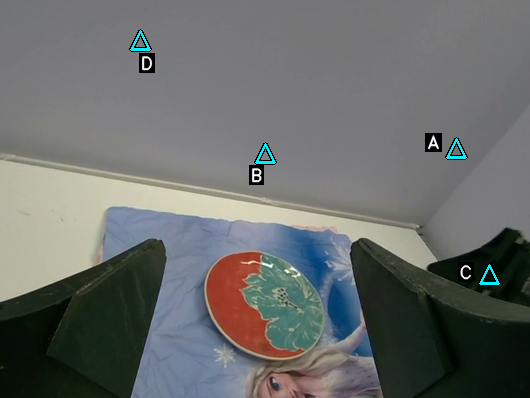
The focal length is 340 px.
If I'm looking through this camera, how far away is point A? Maybe 0.886 meters.
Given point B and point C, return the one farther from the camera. point B
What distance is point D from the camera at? It's about 0.583 meters away.
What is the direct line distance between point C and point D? approx 0.632 meters
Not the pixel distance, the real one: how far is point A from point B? They're about 0.518 meters apart.
